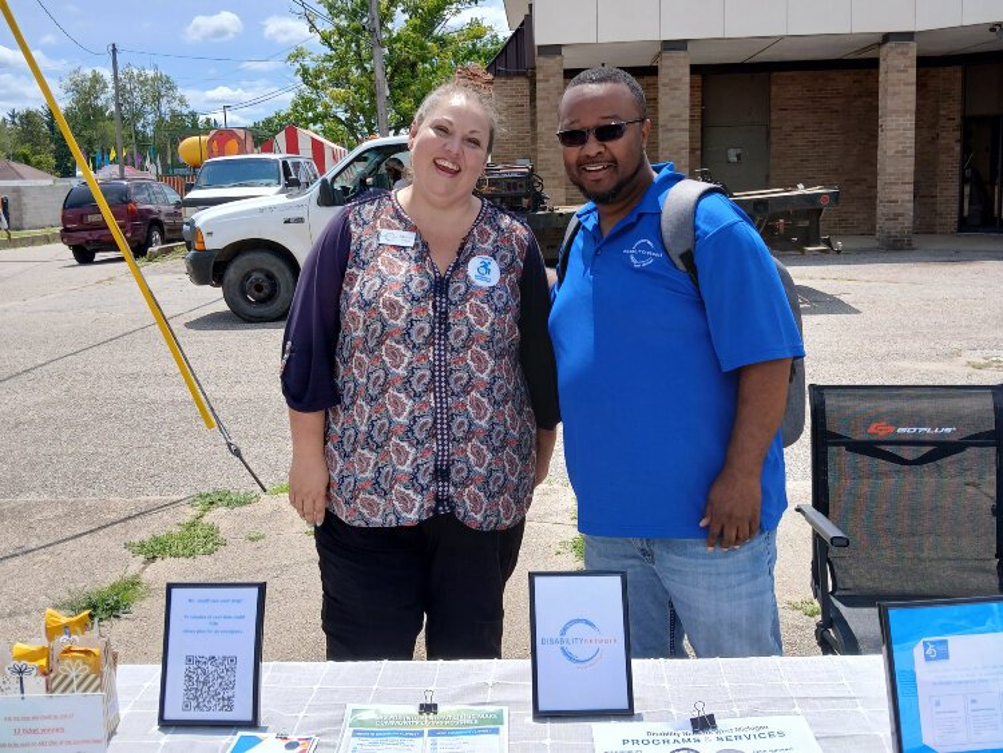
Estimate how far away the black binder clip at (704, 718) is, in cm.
171.2
